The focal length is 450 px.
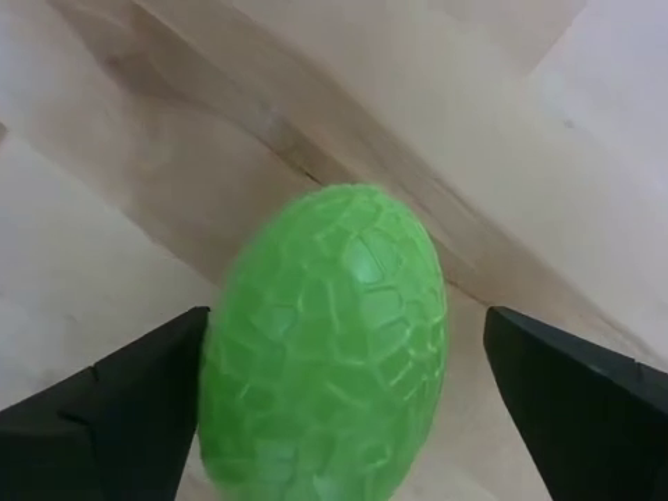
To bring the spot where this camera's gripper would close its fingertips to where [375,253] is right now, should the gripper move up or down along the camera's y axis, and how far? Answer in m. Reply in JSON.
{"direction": "up", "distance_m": 0.018}

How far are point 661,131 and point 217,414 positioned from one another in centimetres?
12.5

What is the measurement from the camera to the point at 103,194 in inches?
4.47

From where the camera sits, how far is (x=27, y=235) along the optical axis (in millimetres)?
114

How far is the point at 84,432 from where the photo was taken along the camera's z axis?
2.09 inches

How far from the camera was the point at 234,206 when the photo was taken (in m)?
0.115

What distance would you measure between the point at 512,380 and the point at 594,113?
7.1 centimetres

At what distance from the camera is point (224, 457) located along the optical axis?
80 mm

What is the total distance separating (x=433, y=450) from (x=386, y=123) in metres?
0.087

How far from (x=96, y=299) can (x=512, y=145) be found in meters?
0.114

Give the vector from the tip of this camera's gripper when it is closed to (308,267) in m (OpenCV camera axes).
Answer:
(-0.012, -0.015, -0.028)

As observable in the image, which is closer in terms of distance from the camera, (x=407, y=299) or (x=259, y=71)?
(x=407, y=299)

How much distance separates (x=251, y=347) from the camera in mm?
80

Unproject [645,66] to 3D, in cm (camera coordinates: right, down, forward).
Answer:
(7.8, -4.6, 11.5)

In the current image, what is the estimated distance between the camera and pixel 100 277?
0.379ft

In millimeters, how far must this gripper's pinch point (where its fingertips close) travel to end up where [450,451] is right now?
45

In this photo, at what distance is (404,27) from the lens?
0.112m

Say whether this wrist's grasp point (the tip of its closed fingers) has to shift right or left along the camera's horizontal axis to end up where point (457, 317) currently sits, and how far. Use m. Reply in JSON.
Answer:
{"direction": "right", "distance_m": 0.025}

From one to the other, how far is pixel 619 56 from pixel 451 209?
5.6 cm

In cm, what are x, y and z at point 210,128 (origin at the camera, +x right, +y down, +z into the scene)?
(-3.1, -3.1, 11.3)

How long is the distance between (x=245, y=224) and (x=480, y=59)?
72 millimetres

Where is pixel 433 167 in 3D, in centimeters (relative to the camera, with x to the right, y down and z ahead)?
(2.5, -2.1, 11.5)

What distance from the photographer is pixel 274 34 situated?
0.364 ft

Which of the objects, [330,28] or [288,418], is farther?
[330,28]

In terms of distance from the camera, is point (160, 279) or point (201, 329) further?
point (160, 279)
